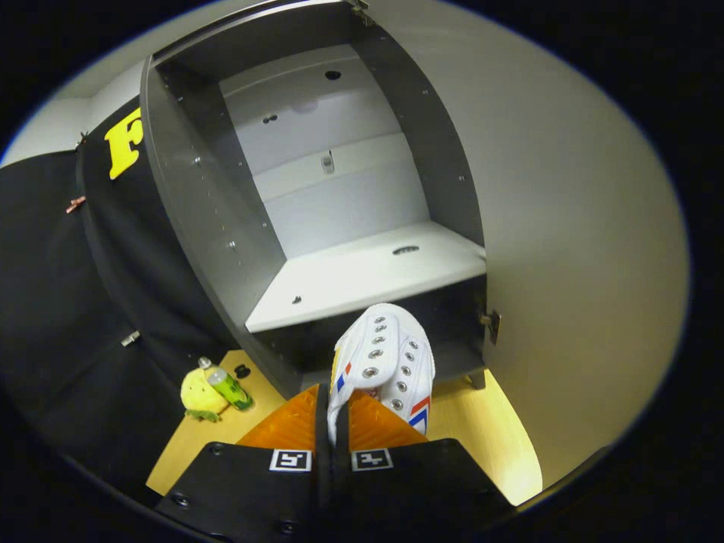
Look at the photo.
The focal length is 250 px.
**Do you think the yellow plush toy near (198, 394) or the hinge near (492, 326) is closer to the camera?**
hinge

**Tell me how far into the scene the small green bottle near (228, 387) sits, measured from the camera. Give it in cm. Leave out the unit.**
41.0

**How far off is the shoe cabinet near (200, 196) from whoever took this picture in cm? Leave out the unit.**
25.4

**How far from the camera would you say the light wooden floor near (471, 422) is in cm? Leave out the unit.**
32.8

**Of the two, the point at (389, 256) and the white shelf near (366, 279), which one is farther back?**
point at (389, 256)

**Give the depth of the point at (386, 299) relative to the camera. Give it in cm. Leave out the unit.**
26.8

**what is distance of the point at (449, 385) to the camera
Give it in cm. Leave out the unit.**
43.1

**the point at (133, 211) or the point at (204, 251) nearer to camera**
point at (204, 251)

